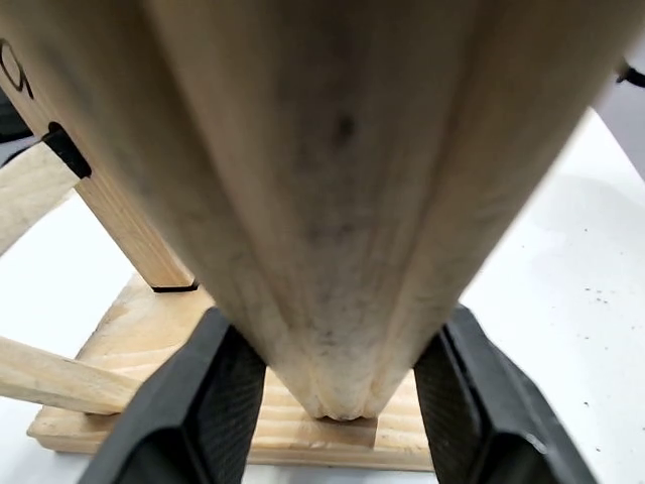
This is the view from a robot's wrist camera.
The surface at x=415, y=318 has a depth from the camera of 6.1 centimetres.
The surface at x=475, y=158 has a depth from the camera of 3.9 centimetres.
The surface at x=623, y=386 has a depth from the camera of 16.3 centimetres.
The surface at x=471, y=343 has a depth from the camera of 6.3 centimetres.
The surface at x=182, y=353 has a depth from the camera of 6.3 centimetres.
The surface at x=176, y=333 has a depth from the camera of 18.6 centimetres.
